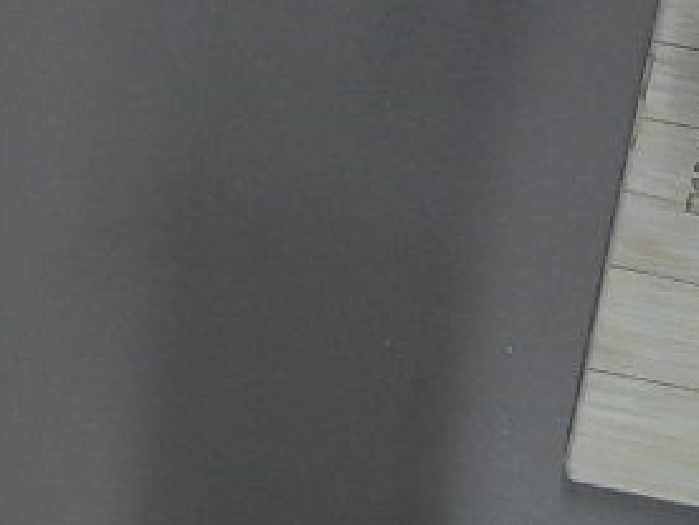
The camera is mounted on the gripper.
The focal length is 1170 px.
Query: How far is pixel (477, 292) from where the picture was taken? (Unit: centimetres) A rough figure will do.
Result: Approximately 35 cm.
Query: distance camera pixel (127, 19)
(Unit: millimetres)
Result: Pixel (127, 19) sits about 370 mm away.
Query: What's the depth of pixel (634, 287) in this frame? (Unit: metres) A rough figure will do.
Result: I'd say 0.34 m.
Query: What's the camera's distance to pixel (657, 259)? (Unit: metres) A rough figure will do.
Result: The camera is 0.33 m from pixel (657, 259).
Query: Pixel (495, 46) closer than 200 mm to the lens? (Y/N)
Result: N
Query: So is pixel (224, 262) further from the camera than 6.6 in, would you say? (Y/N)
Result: Y
